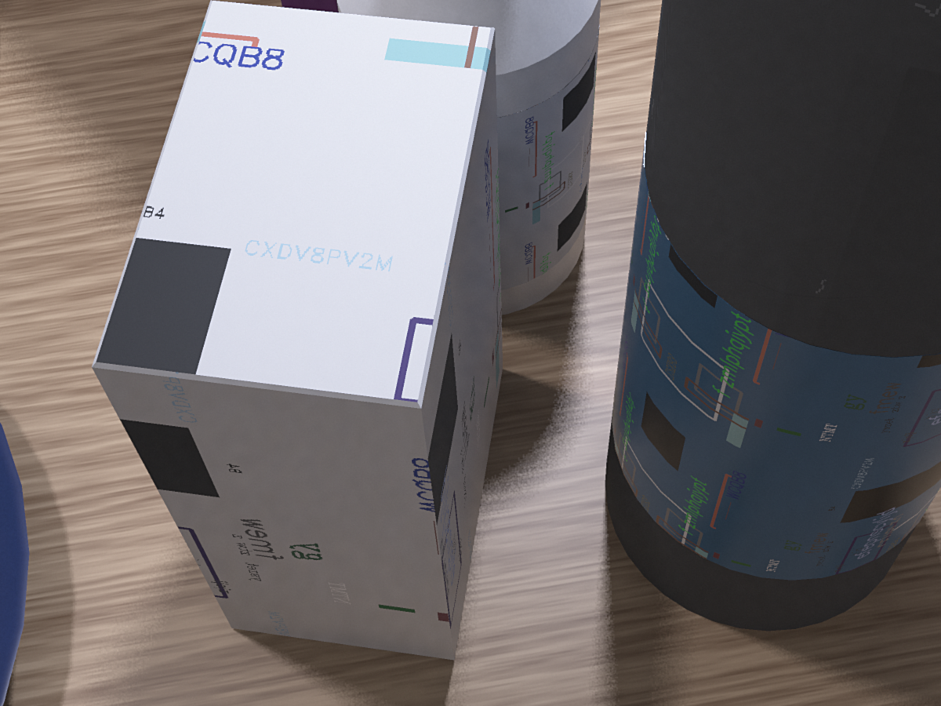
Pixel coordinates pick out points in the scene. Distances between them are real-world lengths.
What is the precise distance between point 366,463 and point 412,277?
0.132 ft

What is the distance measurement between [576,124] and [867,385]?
14.4cm

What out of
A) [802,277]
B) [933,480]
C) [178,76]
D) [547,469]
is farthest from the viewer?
[178,76]

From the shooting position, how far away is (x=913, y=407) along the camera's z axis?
283mm

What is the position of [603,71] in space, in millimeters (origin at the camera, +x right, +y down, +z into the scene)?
(46, -97, 499)

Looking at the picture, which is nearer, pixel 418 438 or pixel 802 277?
pixel 802 277

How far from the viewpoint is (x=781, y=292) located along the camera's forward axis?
0.257 m

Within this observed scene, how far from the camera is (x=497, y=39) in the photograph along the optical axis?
0.349 meters

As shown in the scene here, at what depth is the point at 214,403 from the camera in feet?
0.909

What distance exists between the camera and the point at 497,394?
0.434m

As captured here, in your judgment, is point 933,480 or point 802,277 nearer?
point 802,277

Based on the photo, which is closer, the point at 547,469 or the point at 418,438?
the point at 418,438

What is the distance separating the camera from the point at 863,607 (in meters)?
0.401

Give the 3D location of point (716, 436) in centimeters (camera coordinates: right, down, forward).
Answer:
(5.4, 1.8, 31.3)

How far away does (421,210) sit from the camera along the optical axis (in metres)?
0.286

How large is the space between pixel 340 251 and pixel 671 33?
0.079 metres

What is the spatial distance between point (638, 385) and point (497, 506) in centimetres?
9.8

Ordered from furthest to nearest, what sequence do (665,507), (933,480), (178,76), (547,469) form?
1. (178,76)
2. (547,469)
3. (665,507)
4. (933,480)

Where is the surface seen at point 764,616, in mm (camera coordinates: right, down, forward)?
(79, 71, 390)

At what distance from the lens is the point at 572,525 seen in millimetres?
416

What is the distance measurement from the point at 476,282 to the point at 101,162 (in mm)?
203

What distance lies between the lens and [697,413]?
312mm

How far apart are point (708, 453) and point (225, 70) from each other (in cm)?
13.4
